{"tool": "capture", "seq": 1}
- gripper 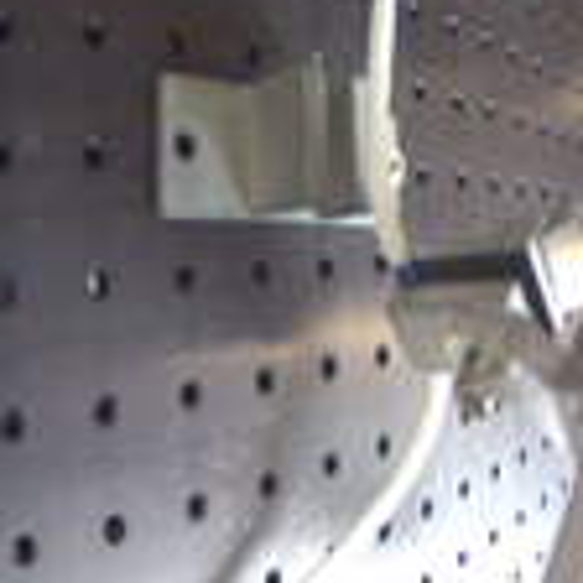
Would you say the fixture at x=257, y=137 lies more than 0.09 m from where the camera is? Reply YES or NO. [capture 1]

YES

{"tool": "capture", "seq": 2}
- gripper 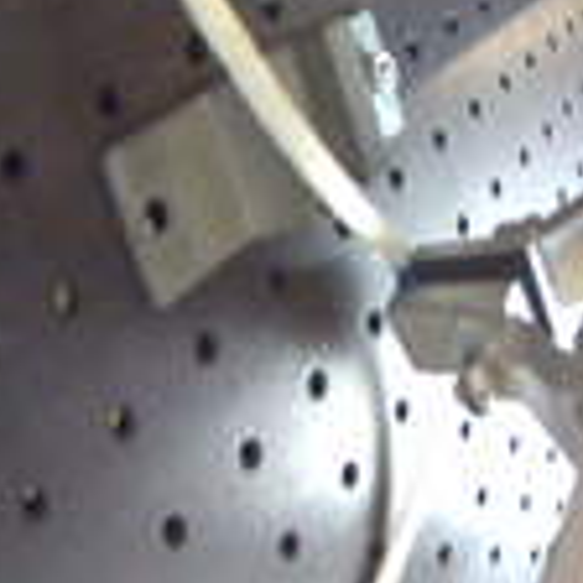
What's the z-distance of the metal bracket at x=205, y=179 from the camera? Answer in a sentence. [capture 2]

It's about 0.123 m away.

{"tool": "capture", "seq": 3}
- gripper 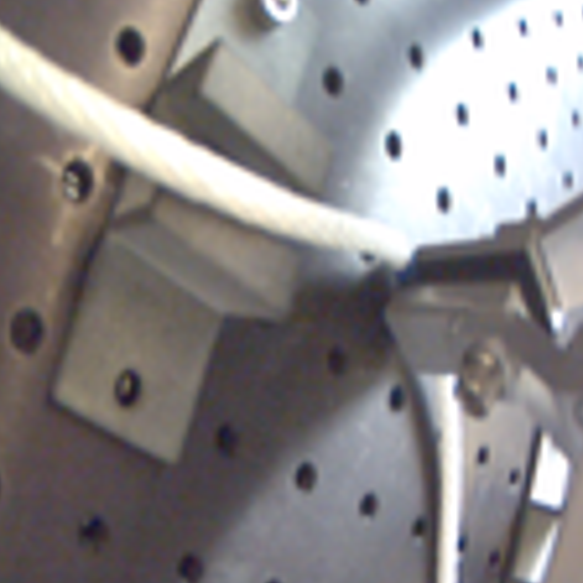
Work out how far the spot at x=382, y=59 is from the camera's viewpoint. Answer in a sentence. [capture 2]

It's roughly 0.149 m from the lens.

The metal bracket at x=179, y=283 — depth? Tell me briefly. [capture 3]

Depth: 0.110 m.

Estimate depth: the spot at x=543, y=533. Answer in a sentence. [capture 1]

It's 0.266 m away.

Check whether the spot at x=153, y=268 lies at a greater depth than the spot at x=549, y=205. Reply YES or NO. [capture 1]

NO

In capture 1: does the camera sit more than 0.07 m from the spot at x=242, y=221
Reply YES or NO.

YES

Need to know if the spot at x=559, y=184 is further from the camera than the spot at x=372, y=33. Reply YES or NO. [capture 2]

YES

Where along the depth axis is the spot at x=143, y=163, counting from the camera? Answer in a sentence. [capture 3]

It's roughly 0.080 m from the lens.

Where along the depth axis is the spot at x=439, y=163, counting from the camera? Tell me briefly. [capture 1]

0.205 m, roughly.

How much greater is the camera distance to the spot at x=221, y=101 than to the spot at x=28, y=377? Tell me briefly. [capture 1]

Roughly 0.026 m farther from the camera.

